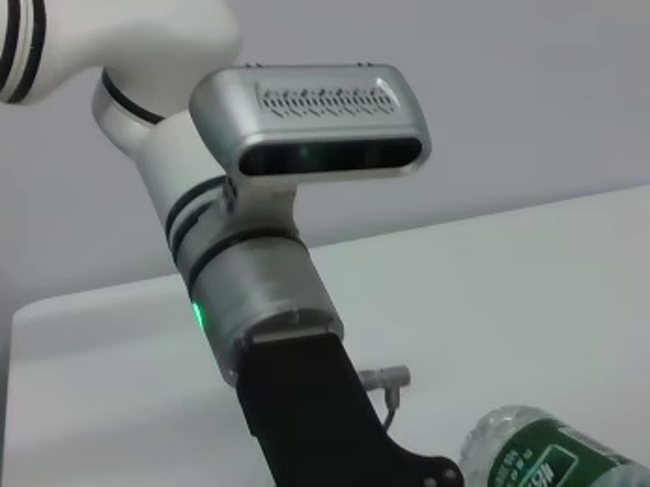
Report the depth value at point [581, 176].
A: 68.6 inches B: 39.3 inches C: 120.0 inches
B
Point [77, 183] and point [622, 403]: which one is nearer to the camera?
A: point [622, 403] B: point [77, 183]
A
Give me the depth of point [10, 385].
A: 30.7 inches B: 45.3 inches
A
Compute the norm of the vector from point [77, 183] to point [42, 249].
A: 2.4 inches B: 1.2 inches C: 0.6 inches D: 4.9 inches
A
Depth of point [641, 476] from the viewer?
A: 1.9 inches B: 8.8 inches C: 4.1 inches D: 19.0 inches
D
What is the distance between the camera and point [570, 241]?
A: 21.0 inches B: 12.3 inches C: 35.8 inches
C
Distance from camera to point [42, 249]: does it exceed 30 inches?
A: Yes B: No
A
